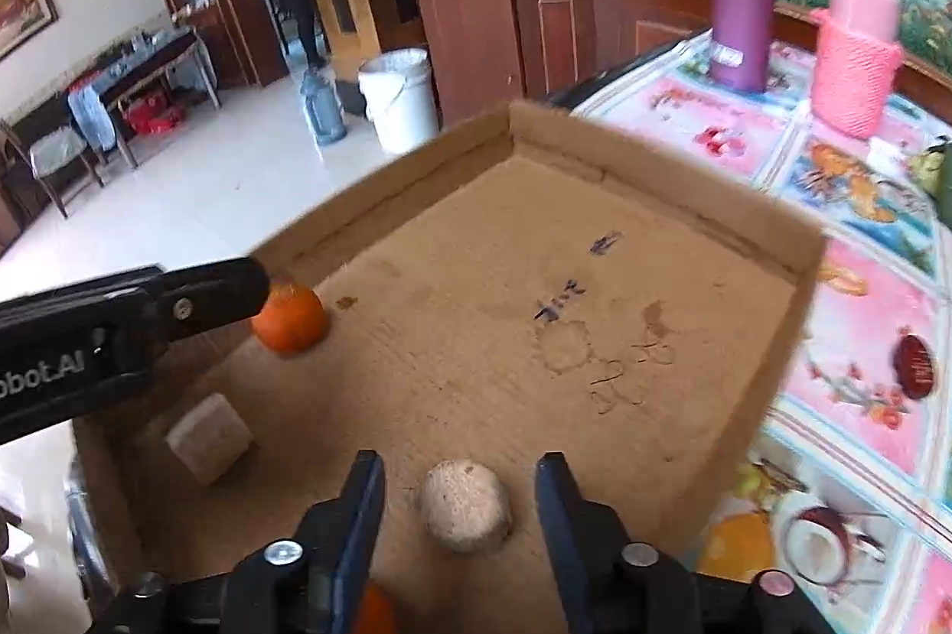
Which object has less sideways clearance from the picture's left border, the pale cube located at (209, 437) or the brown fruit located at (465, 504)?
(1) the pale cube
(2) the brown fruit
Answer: 1
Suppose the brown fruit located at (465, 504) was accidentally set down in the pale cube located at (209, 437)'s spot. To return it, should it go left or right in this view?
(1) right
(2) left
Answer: 1
